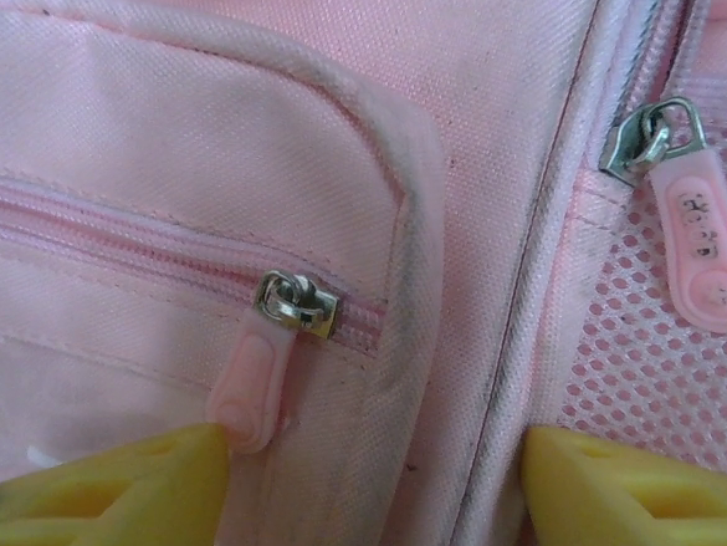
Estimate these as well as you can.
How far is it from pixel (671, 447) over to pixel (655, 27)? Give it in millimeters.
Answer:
77 millimeters
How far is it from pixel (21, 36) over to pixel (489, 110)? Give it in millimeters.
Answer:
89 millimeters
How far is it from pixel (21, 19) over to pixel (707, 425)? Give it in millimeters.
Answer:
151 millimeters
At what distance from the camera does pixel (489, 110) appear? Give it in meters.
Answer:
0.085 meters
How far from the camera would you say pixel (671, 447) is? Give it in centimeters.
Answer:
9.4 centimeters
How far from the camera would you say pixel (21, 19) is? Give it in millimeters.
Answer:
94 millimeters
